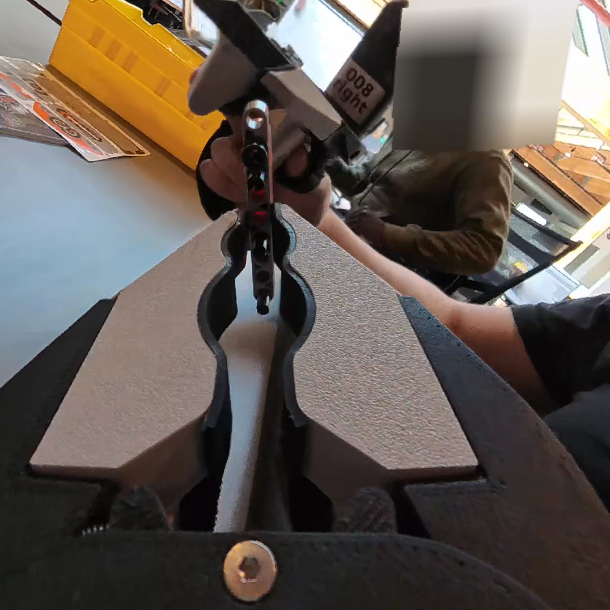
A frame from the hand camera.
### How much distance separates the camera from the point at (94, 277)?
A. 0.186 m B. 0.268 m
B

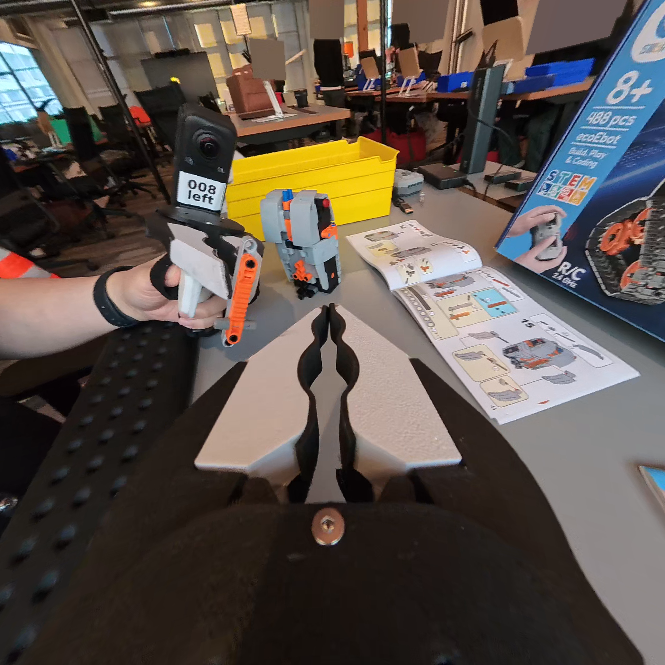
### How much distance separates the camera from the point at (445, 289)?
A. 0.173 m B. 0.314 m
B

